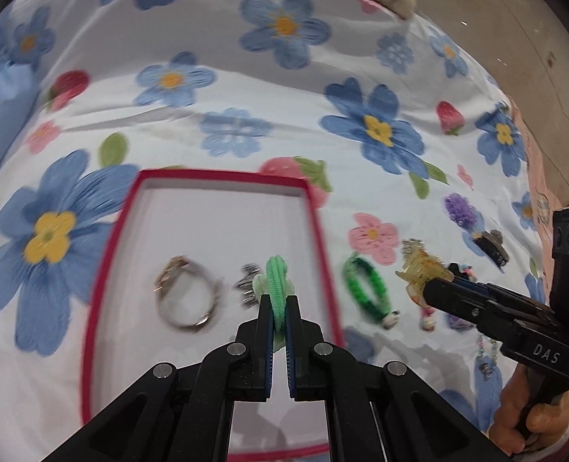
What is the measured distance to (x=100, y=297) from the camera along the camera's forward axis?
158 millimetres

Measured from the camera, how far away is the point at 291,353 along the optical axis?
0.077m

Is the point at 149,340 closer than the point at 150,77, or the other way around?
the point at 149,340

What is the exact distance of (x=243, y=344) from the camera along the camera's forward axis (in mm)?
78

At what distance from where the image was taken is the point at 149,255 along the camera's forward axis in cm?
21.2

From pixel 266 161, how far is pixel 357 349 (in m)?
0.270

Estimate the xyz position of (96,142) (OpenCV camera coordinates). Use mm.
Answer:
(-287, -142, 266)

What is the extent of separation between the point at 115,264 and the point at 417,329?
326 mm

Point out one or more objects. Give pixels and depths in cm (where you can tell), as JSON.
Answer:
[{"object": "red-rimmed white tray", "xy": [312, 220], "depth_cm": 26.5}, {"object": "light green hair tie", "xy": [277, 280]}, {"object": "purple flower clip", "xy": [459, 210], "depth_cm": 37.1}, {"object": "watch", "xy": [186, 293], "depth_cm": 20.0}]

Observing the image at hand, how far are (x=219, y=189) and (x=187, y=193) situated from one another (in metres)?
0.040

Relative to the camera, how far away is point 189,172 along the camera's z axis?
0.874 ft

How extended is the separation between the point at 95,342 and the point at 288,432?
0.175 metres

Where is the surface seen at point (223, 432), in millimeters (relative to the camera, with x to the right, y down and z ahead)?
(-15, 52, 44)

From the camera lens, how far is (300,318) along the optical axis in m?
0.095

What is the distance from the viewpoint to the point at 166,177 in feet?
0.861

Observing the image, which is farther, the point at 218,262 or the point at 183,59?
the point at 183,59

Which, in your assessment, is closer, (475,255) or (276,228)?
(276,228)

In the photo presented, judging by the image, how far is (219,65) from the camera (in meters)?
0.350
